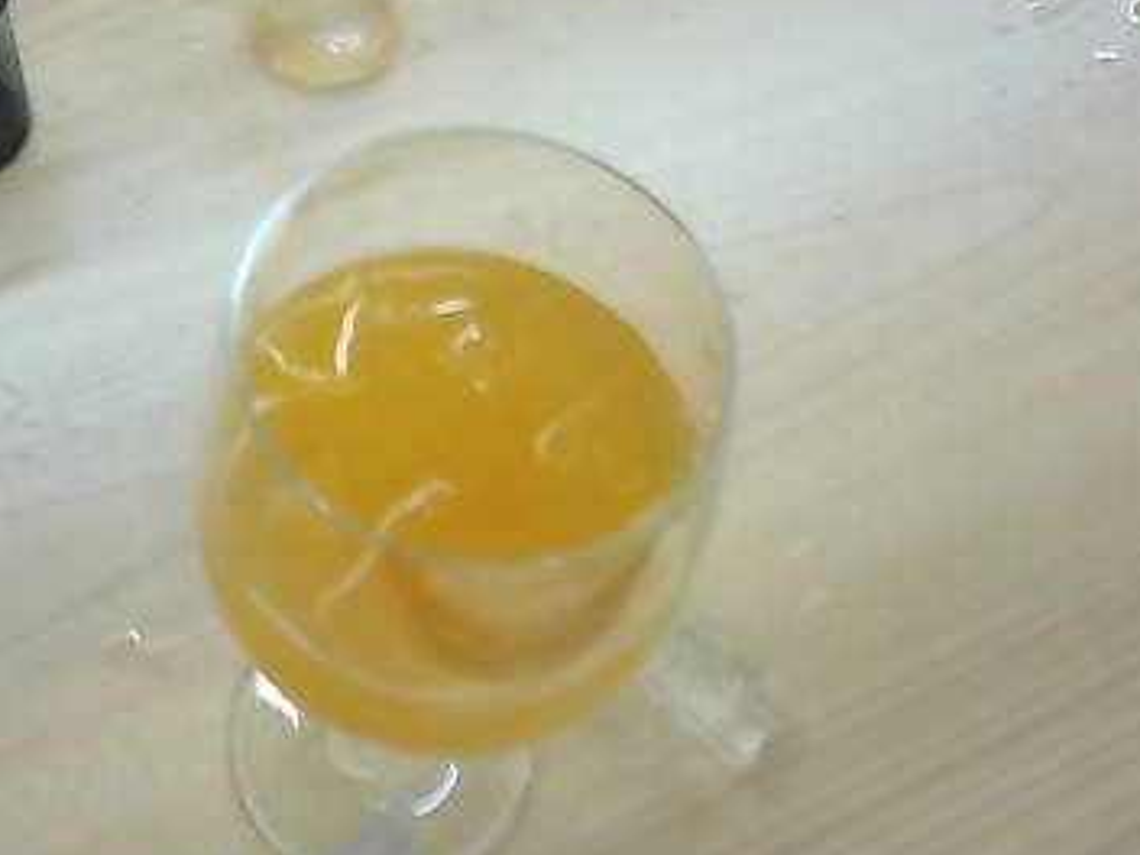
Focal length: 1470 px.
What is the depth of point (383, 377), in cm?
21.0
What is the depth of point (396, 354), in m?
0.211
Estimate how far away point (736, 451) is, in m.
0.399
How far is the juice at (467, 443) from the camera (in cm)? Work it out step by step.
True span ≈ 7.4 cm
Endpoints: (387, 739), (517, 261)
Span in pixels = √((517 - 387)² + (739 - 261)²) = 495 px
Depth = focal length × true span / span in pixels = 1470 × 7.4 / 495 = 22.0 cm
